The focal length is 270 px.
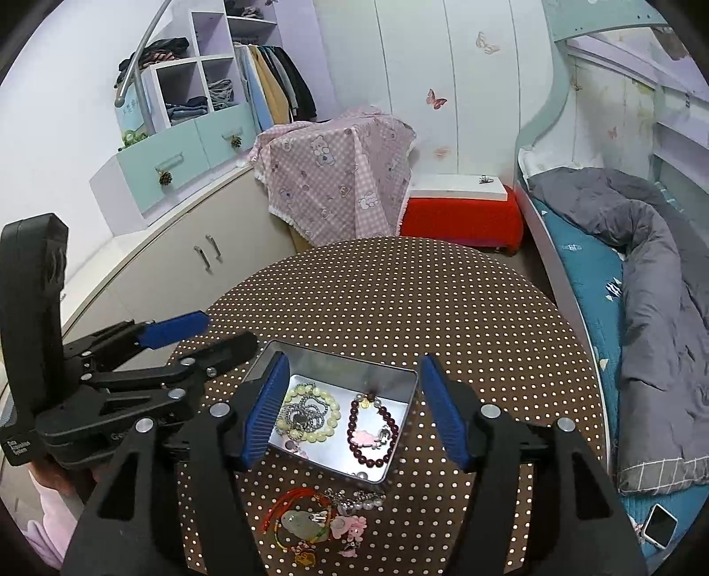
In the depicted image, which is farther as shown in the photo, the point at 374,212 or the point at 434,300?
the point at 374,212

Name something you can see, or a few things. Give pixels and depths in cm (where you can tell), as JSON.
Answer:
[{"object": "pale green bead bracelet", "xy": [334, 409]}, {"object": "red cord", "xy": [280, 504]}, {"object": "phone", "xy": [660, 525]}, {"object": "heart pendant", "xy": [299, 417], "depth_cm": 25.1}, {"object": "silver metal tin", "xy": [390, 372], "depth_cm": 21.4}, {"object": "dark red bead bracelet", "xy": [370, 454]}]

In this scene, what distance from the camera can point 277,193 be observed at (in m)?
1.150

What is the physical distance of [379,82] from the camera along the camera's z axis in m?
1.277

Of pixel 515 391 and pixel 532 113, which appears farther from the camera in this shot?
pixel 532 113

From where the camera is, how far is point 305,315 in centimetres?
36.7

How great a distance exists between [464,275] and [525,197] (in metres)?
1.239

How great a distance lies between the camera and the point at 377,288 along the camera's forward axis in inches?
15.07

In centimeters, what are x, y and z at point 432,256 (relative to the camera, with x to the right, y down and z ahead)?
(12.2, -5.0, 41.1)

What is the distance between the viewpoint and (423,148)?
1.499 metres

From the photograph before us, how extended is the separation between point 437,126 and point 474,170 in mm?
362

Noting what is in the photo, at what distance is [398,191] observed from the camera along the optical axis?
1339 mm

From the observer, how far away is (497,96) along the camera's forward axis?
1122 mm

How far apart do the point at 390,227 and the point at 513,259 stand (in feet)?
2.637

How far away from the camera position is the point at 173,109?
0.686 m

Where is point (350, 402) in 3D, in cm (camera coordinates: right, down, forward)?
(-0.3, 11.4, 25.7)

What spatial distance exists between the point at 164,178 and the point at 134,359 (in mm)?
596

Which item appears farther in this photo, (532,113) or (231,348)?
(532,113)
